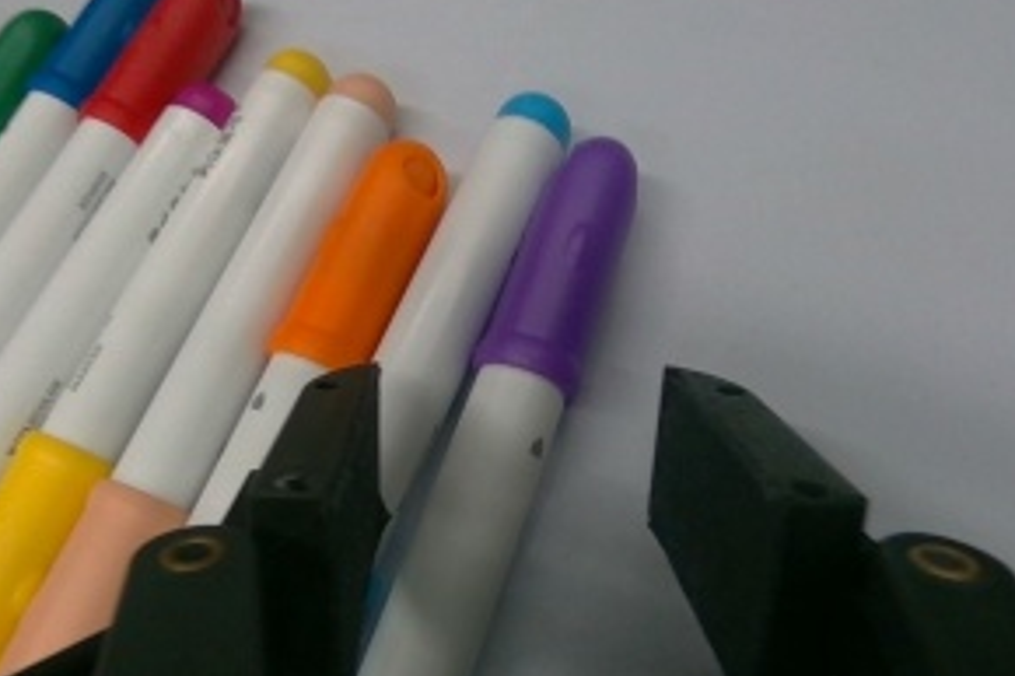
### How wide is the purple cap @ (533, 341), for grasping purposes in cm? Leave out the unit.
1.5

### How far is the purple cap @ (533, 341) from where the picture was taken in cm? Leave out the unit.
11.6

